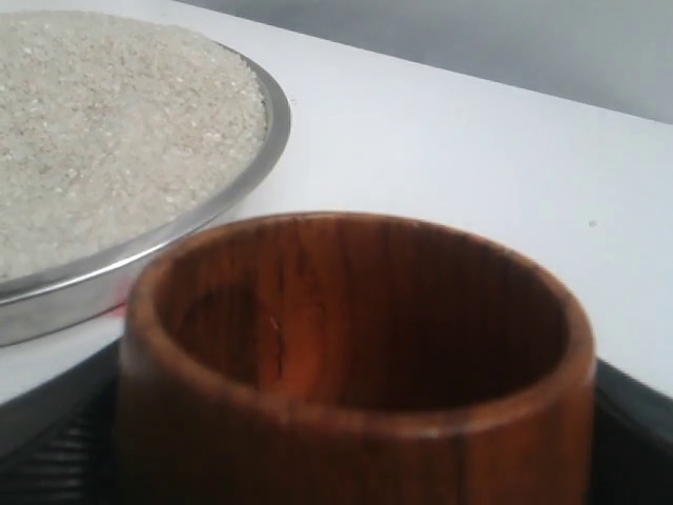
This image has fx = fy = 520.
Operator: Any steel plate in view?
Robot: Yes.
